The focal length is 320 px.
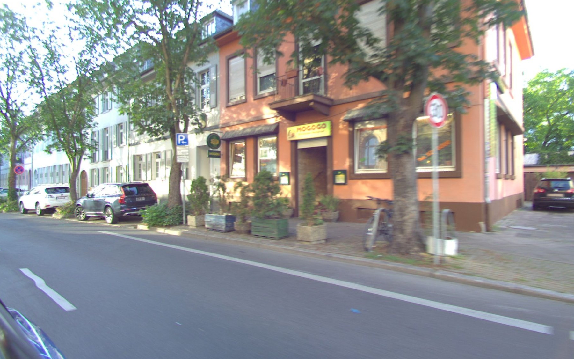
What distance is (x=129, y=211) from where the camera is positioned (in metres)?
13.6

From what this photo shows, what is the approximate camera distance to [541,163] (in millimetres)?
26005

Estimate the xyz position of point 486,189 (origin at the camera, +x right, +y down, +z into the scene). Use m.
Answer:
(5.39, 0.26, 8.58)

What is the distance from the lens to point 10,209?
2177 centimetres

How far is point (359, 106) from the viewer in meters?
10.7

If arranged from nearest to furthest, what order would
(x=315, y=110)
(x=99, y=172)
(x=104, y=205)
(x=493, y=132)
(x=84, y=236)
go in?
(x=493, y=132)
(x=84, y=236)
(x=315, y=110)
(x=104, y=205)
(x=99, y=172)

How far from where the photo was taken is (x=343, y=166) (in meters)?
11.2

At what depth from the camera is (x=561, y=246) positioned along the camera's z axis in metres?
6.66

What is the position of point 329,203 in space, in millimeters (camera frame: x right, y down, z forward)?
(1479, 835, 11166)

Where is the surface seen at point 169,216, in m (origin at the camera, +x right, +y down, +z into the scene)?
(-4.24, 1.30, 11.50)

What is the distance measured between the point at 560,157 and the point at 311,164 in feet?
78.3

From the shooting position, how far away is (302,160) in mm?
12942

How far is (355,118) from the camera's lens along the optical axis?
10.8m

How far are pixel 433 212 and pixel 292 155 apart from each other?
23.2ft

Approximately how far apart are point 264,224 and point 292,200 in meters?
4.14

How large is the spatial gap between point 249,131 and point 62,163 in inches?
1177

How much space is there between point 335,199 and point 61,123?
15.3m

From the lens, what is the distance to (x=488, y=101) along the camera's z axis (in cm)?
857

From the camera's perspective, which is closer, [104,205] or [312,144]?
[312,144]

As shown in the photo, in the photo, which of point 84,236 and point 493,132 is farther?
point 84,236

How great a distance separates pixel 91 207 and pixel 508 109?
16.9 metres

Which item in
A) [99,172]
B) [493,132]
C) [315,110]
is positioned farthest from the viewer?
[99,172]

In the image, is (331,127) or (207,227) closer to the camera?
(207,227)
